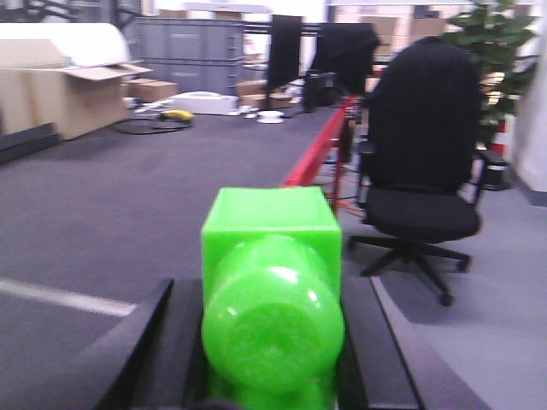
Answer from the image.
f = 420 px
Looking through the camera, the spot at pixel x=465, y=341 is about 167.7 centimeters away.
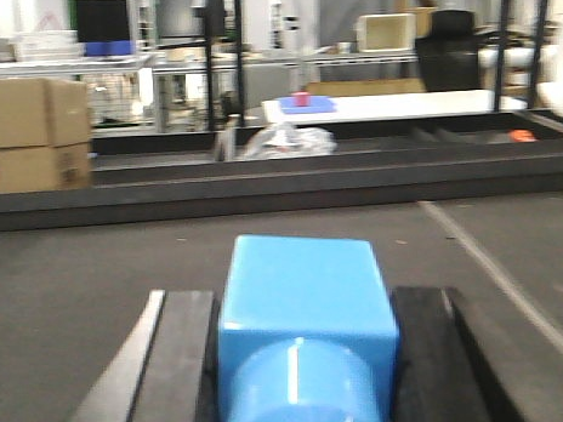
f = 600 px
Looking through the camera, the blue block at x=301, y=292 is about 10.2 centimeters away.
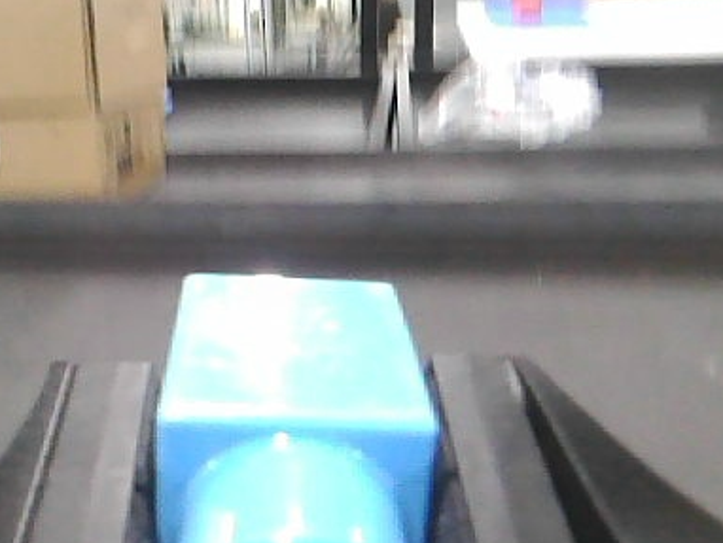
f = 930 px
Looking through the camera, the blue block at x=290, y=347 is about 10.7 centimeters away.
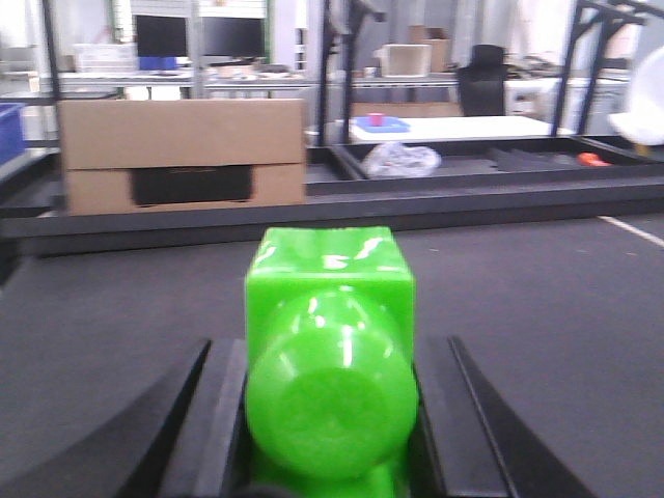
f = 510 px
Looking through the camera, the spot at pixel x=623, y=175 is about 155.9 centimeters away.
